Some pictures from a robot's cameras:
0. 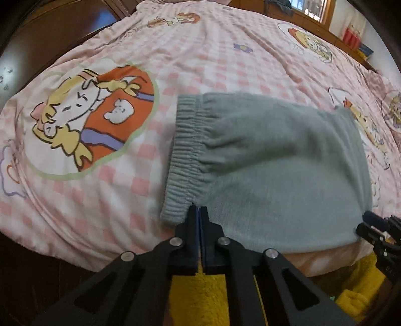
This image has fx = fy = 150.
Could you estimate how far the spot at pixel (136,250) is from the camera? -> 13.7 cm
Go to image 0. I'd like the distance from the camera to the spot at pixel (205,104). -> 13.6 cm
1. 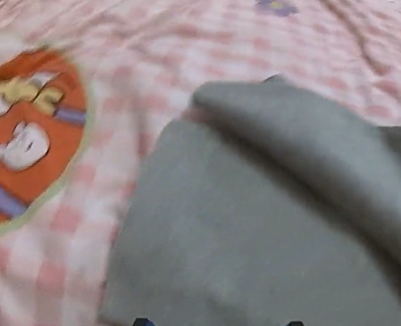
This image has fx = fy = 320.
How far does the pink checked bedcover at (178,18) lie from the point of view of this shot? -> 33.3 cm
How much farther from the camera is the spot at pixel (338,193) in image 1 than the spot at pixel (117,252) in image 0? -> 3.4 cm
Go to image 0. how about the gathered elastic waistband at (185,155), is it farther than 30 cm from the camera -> No
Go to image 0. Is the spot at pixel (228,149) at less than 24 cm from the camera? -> Yes
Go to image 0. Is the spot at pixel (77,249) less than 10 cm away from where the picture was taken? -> No
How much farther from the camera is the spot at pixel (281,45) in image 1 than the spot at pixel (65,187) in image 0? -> 18.6 cm
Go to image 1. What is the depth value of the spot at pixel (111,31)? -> 31.1 cm
